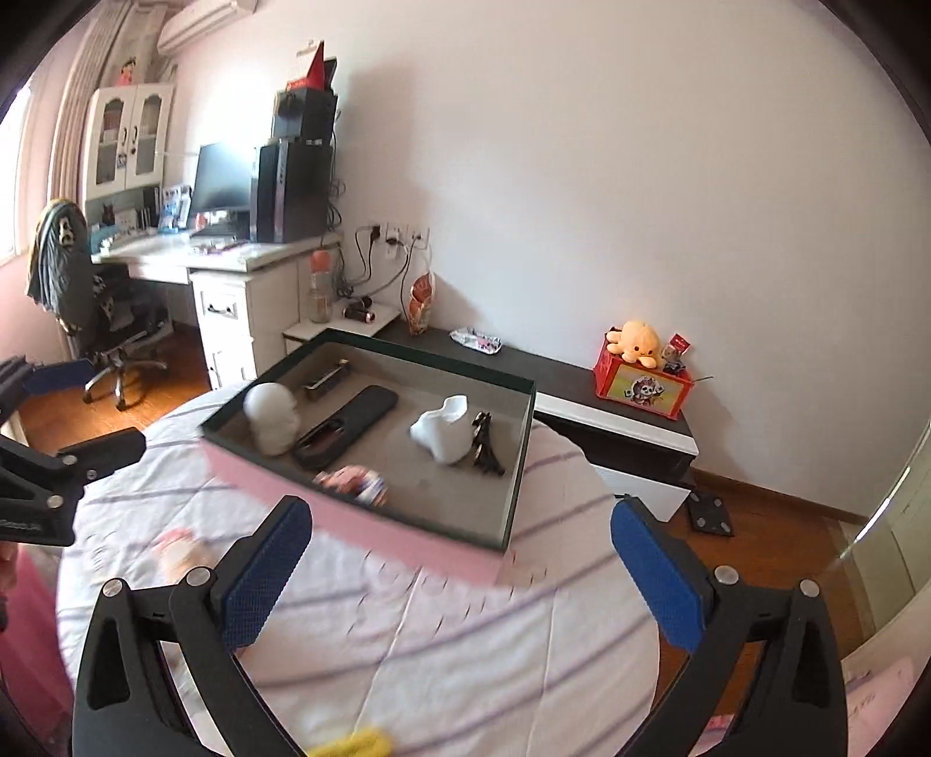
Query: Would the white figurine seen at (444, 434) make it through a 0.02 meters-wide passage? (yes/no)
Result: no
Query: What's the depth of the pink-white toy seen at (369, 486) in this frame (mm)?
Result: about 289 millimeters
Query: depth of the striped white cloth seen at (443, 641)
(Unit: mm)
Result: about 208 millimeters
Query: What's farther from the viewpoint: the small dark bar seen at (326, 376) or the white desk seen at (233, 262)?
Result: the white desk
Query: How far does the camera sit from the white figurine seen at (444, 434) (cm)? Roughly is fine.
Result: about 34 centimeters
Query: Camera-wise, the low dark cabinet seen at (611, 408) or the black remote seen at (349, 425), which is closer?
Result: the black remote
